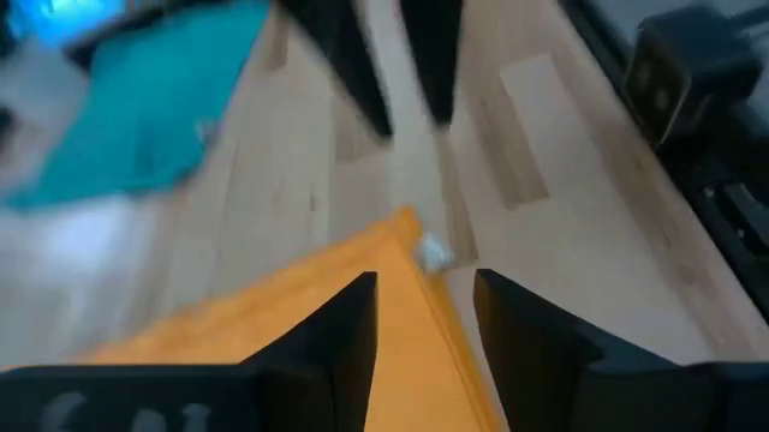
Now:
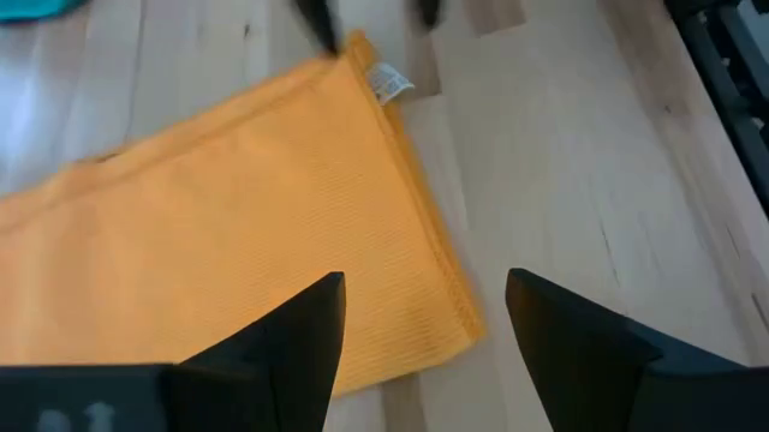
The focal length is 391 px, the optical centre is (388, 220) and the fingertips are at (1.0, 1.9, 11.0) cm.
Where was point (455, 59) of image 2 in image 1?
[490, 232]
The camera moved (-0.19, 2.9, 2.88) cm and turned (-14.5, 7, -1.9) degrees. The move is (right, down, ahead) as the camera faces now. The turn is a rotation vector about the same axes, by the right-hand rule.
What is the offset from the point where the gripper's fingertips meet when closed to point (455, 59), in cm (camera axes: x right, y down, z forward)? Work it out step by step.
Match in image 1: (490, 232)
Lens distortion: small
Without the rotation = (490, 232) rotated by (14.5, -7, 1.9) degrees = (443, 135)
Shift in y = 135 - 59 = 76 px
Pixels from centre = 135 - 220 = -85 px
Depth = (focal length * move down - pixels from centre * move ahead) / shift = (391 * 2.9 - (-85) * 2.88) / 76 = (1133.9 - (-244.8)) / 76 = 1378.7 / 76 = 18.1 cm
Right of the camera = (x - centre x) * depth / focal length = (455 - 388) * 18.1 / 391 = 3.1 cm
Down from the camera = (y - centre y) * depth / focal length = (59 - 220) * 18.1 / 391 = -7.5 cm
Offset = (right, down, depth) - fingertips = (3.1, -7.5, 18.1) - (1.0, 1.9, 11.0) = (2.1, -9.4, 7.1) cm
If I closed now, would that point be between the fingertips? no
